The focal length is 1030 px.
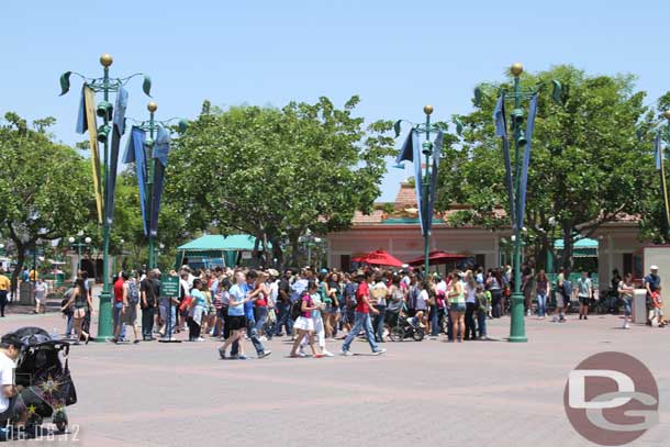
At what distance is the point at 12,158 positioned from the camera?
4006cm

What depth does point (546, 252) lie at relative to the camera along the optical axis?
43.6m

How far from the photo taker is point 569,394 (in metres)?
12.6

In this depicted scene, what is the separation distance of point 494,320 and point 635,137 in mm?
10222

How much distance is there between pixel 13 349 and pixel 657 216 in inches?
1292

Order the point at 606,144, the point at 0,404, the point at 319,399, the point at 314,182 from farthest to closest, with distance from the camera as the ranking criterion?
the point at 314,182 > the point at 606,144 > the point at 319,399 > the point at 0,404

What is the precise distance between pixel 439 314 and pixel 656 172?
15.9 metres

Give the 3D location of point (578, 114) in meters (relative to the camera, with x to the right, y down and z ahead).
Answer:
(9.23, -4.13, 39.06)

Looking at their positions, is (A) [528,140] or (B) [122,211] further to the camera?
(B) [122,211]

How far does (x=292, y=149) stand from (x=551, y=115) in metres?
11.8

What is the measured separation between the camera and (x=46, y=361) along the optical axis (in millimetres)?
9766

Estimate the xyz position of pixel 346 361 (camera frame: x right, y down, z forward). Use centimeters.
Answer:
(20, 242, 1798)

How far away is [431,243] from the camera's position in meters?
51.7

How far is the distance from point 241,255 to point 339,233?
13.5 m

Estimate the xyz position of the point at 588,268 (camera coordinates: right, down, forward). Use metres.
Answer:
(15.59, 2.77, 63.38)

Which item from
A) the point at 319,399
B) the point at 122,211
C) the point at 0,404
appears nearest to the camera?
the point at 0,404

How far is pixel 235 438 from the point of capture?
958cm

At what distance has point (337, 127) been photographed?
1967 inches

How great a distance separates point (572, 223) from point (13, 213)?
2116 cm

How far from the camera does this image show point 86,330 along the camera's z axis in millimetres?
22672

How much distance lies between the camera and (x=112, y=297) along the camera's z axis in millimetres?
23641

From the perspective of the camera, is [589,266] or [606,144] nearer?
[606,144]

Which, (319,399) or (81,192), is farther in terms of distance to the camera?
(81,192)
